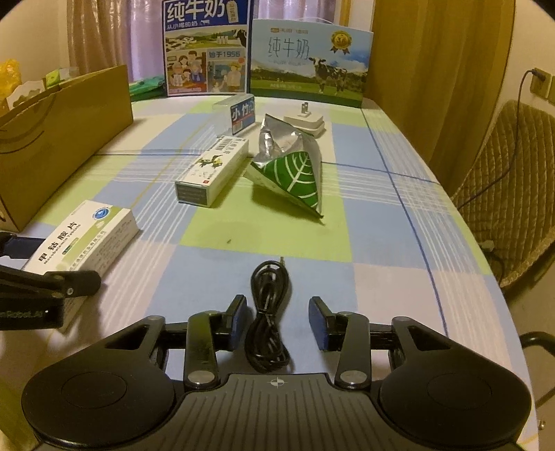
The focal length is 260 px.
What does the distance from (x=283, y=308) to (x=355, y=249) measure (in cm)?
9.0

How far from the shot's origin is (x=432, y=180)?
33.1 centimetres

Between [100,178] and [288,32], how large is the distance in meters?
0.482

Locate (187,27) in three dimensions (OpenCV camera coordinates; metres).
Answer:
(-0.211, -0.499, 0.430)

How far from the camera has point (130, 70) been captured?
1.207 metres

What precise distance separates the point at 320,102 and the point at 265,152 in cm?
36.1

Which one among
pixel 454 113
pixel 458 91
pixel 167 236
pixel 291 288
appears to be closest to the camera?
pixel 291 288

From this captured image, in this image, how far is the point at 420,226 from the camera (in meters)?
0.251

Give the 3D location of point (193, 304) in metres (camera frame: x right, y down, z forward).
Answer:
(-0.058, 0.045, 0.172)

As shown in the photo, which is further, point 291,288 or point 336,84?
point 336,84

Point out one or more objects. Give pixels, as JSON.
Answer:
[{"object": "coiled black cable", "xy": [269, 312]}]

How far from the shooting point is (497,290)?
0.616 feet

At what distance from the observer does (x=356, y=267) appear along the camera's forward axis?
20.5 cm

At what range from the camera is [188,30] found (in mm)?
436

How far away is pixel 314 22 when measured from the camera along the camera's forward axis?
41.4cm

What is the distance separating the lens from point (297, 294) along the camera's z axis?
183mm

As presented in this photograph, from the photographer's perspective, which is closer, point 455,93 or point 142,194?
point 142,194

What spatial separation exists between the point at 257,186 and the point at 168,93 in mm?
497
